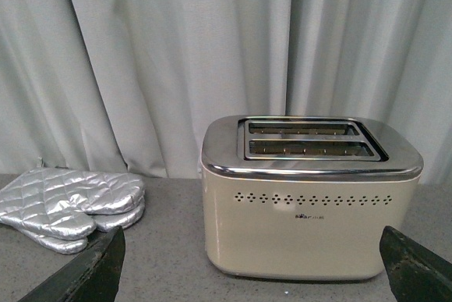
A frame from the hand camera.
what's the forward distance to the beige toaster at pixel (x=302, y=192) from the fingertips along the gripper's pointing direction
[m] Around 0.193 m
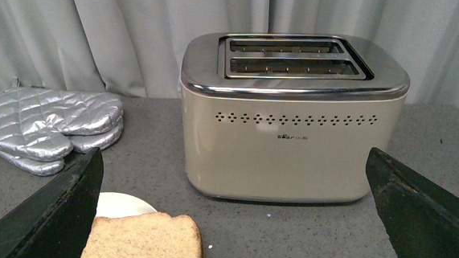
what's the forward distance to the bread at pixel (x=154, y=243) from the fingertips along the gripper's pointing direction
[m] Around 0.136 m
